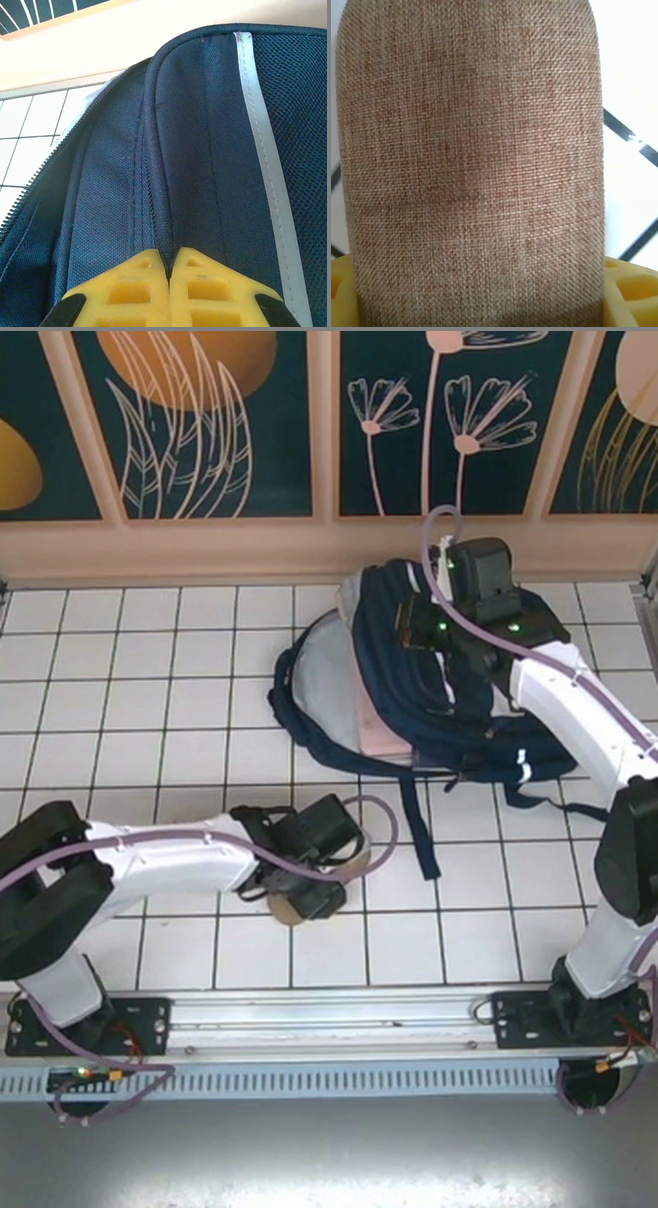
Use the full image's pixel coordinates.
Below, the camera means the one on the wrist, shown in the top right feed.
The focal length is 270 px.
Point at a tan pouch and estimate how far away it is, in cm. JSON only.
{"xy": [471, 137], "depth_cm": 5.6}
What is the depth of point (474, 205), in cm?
5.7
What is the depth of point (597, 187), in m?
0.06
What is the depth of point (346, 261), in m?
0.08
